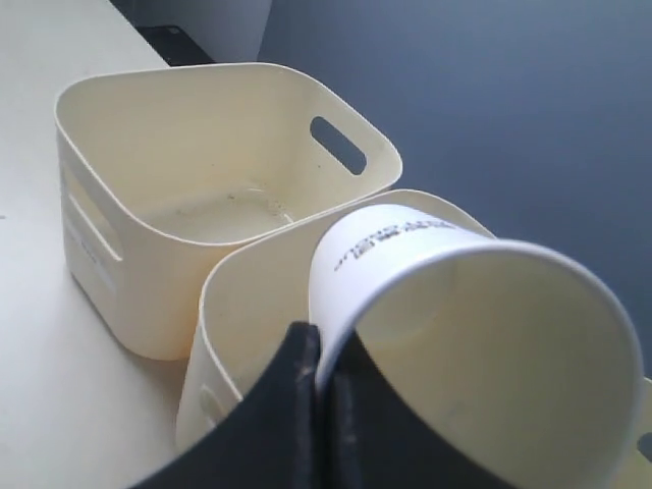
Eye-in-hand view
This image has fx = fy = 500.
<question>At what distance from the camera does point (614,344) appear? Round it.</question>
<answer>Roughly 0.12 m</answer>
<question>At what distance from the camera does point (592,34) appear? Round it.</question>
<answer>Roughly 0.60 m</answer>
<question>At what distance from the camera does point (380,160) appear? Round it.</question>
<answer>Roughly 0.46 m</answer>
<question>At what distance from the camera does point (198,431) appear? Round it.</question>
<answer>Roughly 0.28 m</answer>
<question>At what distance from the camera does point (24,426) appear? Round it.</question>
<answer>Roughly 0.32 m</answer>
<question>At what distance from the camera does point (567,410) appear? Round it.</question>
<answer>Roughly 0.13 m</answer>
